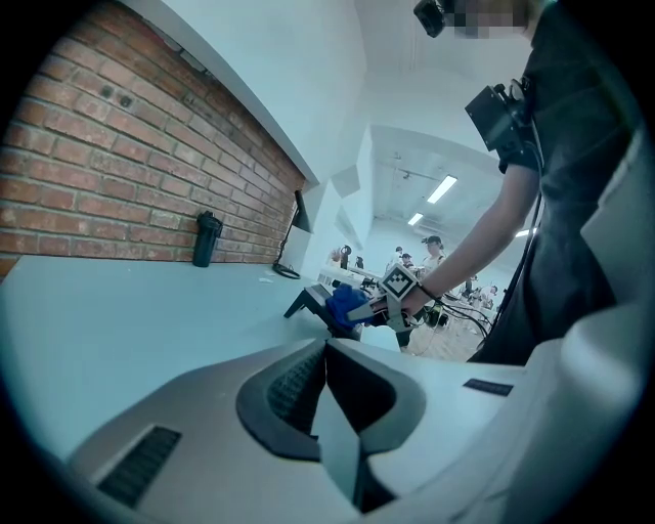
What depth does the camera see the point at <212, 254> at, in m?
0.601m
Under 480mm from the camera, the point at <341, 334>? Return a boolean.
true
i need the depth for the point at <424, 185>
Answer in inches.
117.1in
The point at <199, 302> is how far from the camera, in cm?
30.9cm
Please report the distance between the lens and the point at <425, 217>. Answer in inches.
175.4in
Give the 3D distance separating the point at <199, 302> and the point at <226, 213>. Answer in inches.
17.9in
